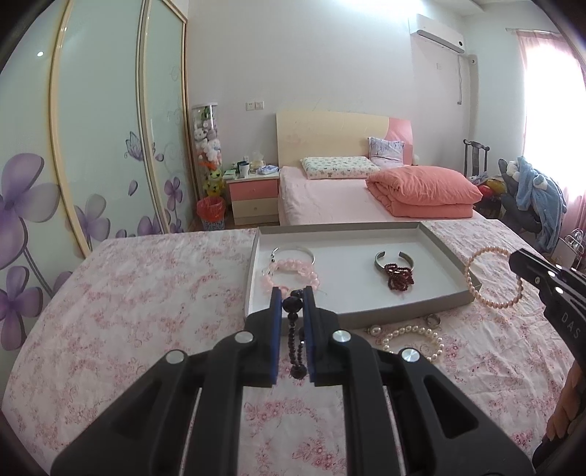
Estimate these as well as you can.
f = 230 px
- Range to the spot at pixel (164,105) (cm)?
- The depth is 134.3 cm.
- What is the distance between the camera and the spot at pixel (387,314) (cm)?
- I'd say 22.8 cm.
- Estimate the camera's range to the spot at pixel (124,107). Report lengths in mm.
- Looks like 865 mm.
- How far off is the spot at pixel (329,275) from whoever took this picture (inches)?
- Roughly 12.9 in.
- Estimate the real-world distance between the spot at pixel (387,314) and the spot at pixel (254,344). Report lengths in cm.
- ~20.1 cm
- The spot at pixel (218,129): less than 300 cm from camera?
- yep
